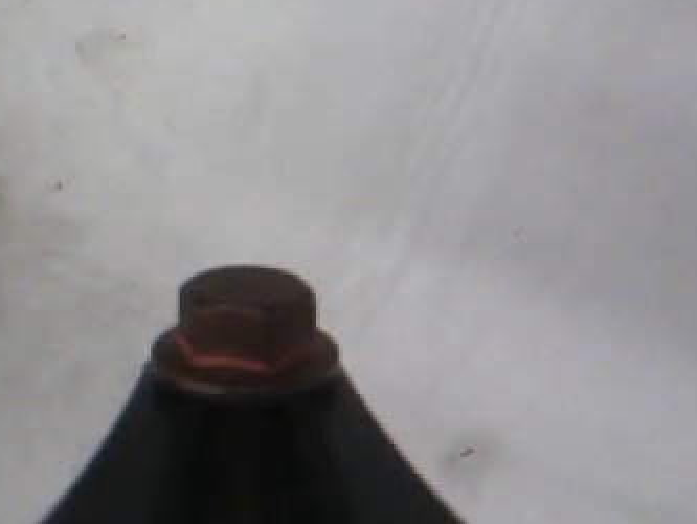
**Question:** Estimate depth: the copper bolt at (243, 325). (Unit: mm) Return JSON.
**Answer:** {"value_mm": 107}

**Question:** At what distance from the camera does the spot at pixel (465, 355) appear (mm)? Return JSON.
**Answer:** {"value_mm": 292}

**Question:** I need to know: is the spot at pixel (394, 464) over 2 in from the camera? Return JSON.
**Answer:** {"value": true}

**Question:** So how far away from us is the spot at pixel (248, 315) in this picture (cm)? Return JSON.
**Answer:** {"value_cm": 10.6}

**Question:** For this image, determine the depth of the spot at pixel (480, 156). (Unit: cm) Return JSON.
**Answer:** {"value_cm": 27.7}

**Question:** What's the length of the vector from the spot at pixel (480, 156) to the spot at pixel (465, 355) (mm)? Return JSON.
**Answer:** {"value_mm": 56}

